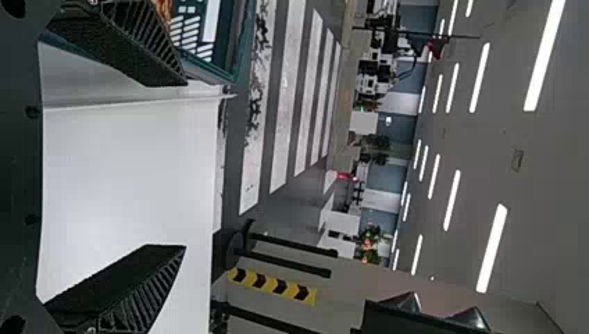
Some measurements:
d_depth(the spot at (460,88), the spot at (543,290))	14 feet.
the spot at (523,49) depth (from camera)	13 feet.
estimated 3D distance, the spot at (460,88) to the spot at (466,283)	15 feet.
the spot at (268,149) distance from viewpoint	10 feet.
